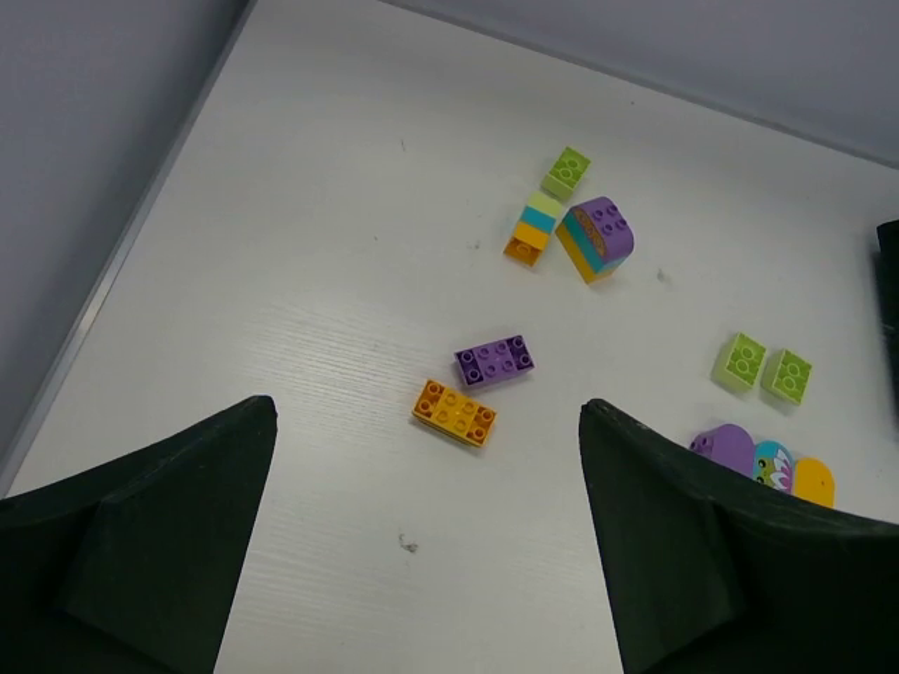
[INFO] object width the purple brick @ (497, 361): 3.4 cm
[INFO] the purple brick @ (497, 361) distance from viewpoint: 45.9 cm
[INFO] the purple brick @ (497, 361) end-to-end length: 6.1 cm
